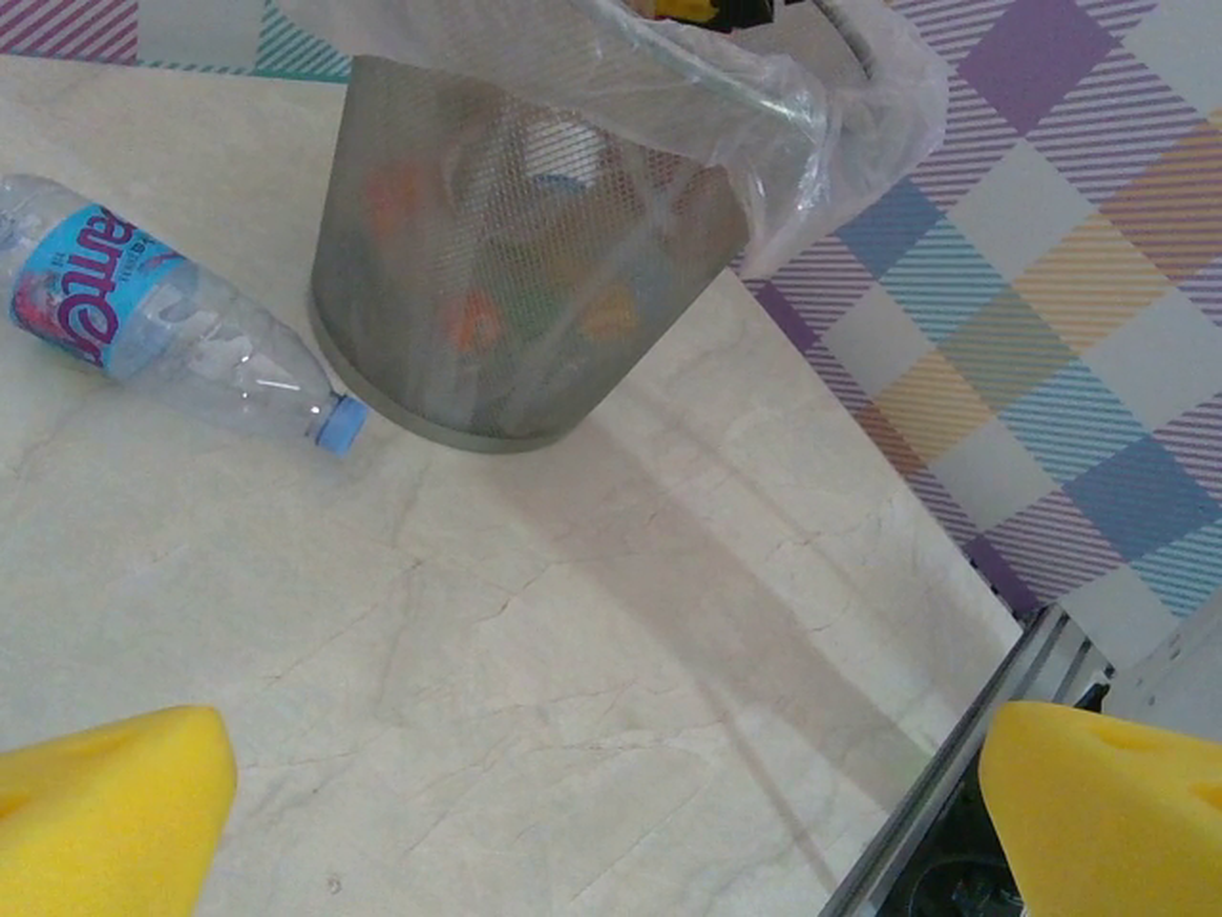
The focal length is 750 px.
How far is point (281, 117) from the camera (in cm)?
57.1
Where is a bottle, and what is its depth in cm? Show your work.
Pixel: (90, 285)
Endpoints: (135, 386), (202, 266)
Size in pixels = sqrt((202 - 135)**2 + (386 - 266)**2) = 137 px
True size ~ 6.8 cm
Distance = focal length * true size / size in pixels = 750 * 6.8 / 137 = 37.2 cm
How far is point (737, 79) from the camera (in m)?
0.271
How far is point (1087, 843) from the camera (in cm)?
7.5
